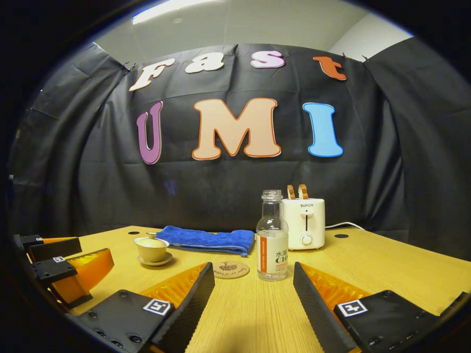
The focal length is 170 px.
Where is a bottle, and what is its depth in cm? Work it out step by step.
Pixel: (272, 226)
Opposite edges: (257, 235), (287, 235)
Size in pixels = 287 - 257 = 30 px
True size ≈ 5.9 cm
Distance from the camera = focal length * true size / size in pixels = 170 * 5.9 / 30 = 33.4 cm
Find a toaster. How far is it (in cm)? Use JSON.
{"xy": [303, 208], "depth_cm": 48.5}
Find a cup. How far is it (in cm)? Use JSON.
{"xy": [151, 247], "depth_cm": 32.3}
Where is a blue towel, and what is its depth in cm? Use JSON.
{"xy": [233, 242], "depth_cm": 49.6}
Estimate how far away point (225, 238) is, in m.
0.523
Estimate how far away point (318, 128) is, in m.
0.720
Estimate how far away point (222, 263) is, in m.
0.403
